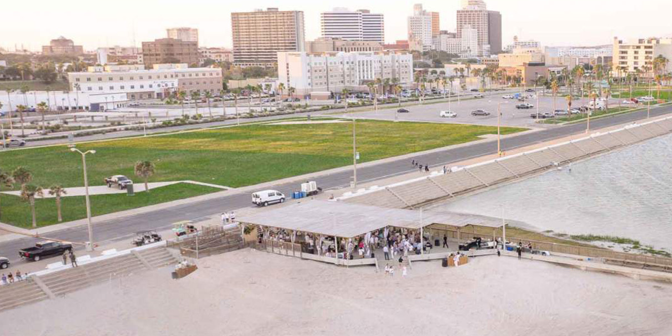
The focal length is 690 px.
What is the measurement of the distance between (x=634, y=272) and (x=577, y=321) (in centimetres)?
760

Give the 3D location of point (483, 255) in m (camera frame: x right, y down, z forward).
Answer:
(8.40, 4.97, 38.98)

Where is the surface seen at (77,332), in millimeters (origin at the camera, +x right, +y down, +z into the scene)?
(-11197, 7152, 30059)

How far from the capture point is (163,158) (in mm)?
78147

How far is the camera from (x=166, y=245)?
135 ft

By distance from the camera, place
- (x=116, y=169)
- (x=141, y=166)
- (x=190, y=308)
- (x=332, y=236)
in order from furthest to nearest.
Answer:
(x=116, y=169), (x=141, y=166), (x=332, y=236), (x=190, y=308)

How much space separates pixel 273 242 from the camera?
41.0 m

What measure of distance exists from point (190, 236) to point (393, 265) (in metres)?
13.3

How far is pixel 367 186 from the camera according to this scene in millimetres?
57868

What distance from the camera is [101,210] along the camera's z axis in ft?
171

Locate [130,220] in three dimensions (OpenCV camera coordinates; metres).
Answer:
(-14.46, 3.68, 48.84)

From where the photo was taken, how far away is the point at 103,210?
171 feet

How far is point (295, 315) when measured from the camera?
31.0 metres

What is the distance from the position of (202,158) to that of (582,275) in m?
50.8

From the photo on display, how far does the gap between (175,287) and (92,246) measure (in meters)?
7.93

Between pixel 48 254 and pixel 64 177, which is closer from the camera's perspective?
pixel 48 254

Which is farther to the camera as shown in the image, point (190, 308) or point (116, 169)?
point (116, 169)

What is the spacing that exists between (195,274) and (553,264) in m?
19.6

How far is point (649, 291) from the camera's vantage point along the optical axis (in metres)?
33.0

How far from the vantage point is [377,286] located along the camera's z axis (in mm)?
34186

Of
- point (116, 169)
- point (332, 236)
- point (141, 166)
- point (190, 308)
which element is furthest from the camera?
point (116, 169)

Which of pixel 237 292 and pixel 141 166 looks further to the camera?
pixel 141 166

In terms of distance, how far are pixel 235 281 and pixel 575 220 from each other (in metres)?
26.5
